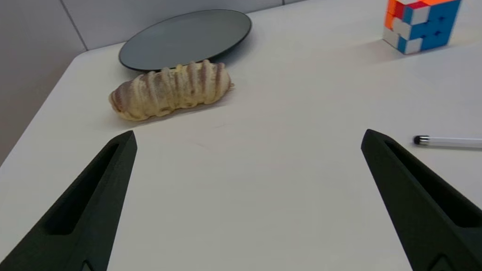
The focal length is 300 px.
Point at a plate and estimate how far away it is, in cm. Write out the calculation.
Pixel: (195, 35)
Edge pixels: (119, 55), (250, 23)
Size in pixels = sqrt((250 - 119)^2 + (55 - 23)^2) = 135 px
Physical size ≈ 21.9 cm
Distance from the camera = focal length * physical size / size in pixels = 300 * 21.9 / 135 = 48.7 cm
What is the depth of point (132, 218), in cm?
26.8
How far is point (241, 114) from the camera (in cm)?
35.0
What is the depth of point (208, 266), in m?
0.22
